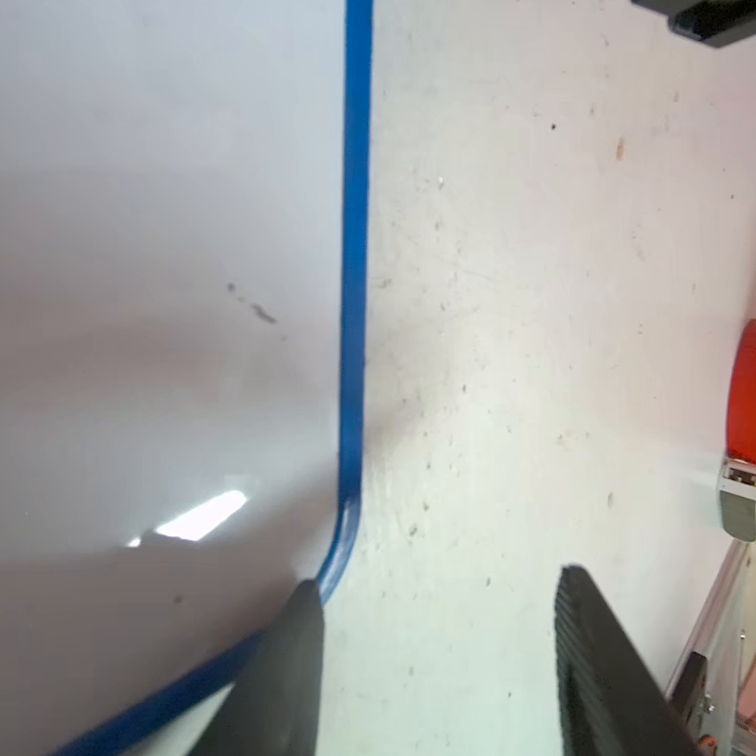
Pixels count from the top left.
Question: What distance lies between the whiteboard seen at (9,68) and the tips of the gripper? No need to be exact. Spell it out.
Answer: Ninety-six millimetres.

